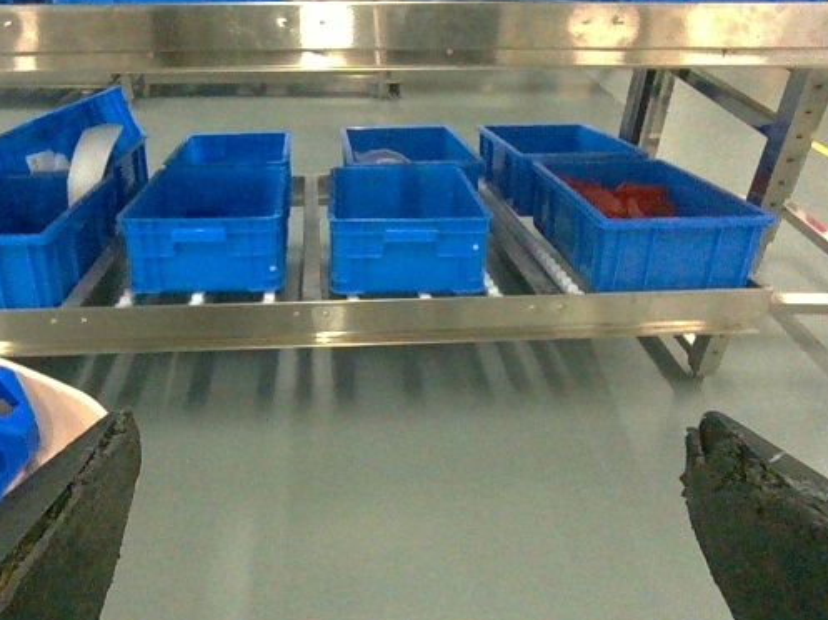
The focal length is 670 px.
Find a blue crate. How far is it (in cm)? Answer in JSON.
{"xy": [390, 245], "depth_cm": 131.6}
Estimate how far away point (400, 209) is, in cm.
170.8
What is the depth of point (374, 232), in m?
1.302
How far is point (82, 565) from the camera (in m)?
0.084
